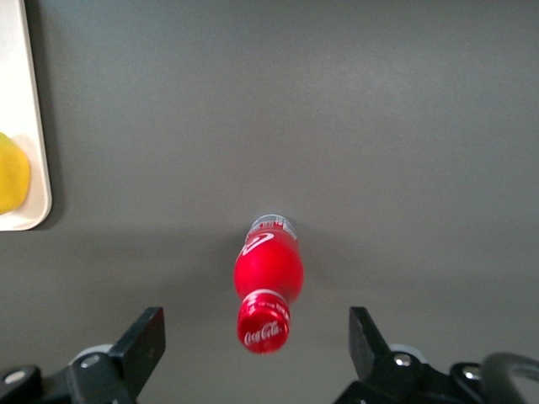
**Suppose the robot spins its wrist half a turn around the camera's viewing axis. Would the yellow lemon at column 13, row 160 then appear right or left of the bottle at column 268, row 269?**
Right

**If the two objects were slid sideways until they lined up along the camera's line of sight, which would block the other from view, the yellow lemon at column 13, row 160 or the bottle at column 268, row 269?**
The bottle

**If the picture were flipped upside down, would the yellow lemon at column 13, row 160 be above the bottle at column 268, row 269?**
No

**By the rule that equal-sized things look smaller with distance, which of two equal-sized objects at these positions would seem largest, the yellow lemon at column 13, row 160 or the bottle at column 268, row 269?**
The bottle

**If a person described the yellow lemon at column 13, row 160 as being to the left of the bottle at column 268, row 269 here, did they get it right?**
Yes

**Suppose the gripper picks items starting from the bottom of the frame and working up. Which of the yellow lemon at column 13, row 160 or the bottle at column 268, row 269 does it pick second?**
The yellow lemon

